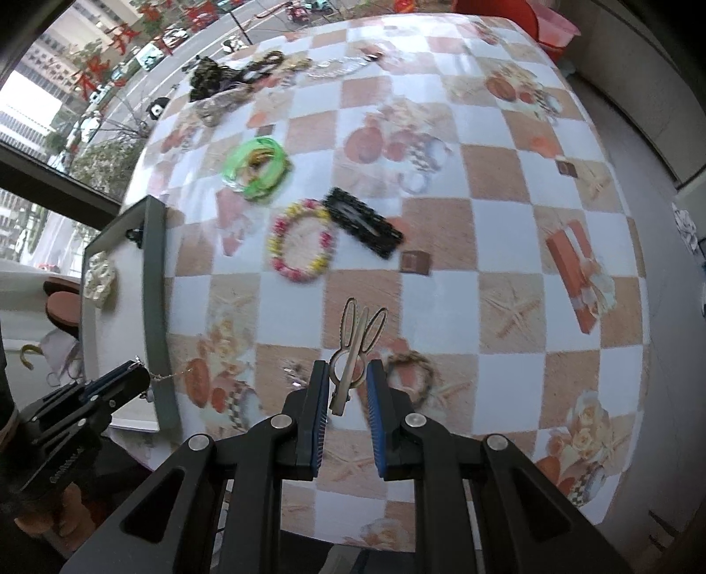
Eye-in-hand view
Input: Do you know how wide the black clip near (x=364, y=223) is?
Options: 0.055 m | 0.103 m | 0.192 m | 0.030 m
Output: 0.030 m
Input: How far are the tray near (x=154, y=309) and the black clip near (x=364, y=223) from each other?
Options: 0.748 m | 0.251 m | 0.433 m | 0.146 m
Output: 0.251 m
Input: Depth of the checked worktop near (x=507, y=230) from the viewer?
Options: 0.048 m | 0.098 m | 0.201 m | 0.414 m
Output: 0.201 m
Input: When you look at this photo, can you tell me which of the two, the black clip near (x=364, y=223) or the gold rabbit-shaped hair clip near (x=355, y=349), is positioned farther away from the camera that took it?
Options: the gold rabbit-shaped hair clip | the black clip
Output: the black clip
